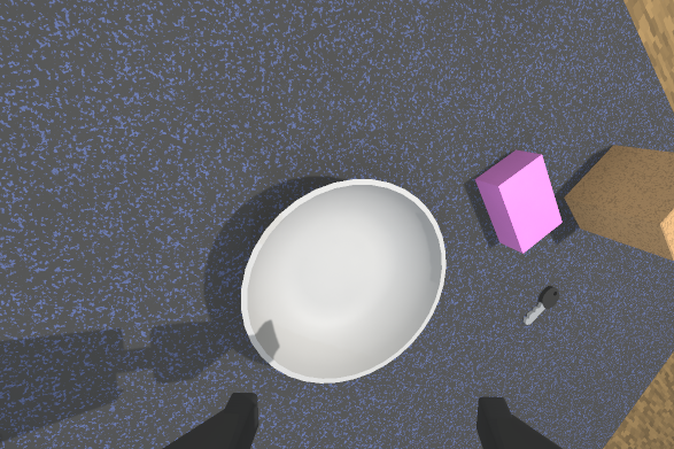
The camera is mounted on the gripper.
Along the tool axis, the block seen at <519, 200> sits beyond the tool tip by 14 cm.
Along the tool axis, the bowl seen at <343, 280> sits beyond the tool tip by 11 cm.
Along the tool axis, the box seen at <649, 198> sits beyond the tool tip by 14 cm.
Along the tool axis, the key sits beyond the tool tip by 18 cm.
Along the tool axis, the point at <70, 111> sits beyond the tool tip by 6 cm.
